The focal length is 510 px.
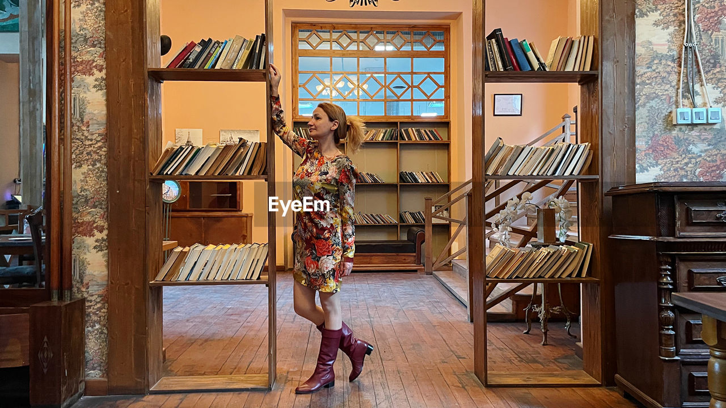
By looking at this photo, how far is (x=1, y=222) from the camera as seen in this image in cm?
268

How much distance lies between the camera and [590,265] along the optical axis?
2902 mm

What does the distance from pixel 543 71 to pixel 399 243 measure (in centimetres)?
494

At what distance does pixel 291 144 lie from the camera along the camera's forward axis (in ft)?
9.42

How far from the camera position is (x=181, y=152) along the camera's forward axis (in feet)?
9.00

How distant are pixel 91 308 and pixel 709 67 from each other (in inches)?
142

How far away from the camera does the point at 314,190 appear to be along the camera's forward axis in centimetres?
267

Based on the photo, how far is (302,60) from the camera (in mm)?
7863

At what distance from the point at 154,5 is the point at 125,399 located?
209 cm

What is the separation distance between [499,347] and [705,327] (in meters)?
2.19

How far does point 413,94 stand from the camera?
8.04m

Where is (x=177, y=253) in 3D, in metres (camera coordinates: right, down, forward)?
(-0.99, 0.27, 2.75)

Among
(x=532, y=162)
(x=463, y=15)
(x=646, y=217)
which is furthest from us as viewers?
(x=463, y=15)

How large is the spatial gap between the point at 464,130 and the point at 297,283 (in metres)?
5.27

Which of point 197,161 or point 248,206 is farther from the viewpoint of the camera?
point 248,206

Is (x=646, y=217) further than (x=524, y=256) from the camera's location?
No

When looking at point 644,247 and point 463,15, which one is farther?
point 463,15

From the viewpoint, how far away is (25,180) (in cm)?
270

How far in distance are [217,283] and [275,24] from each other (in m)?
5.52

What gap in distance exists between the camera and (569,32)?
775 cm

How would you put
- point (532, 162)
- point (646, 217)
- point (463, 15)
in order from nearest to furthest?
point (646, 217) < point (532, 162) < point (463, 15)

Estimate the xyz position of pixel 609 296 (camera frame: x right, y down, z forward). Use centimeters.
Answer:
(135, 51, 280)

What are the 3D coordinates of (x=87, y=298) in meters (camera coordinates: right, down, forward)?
(-1.44, 0.50, 2.68)
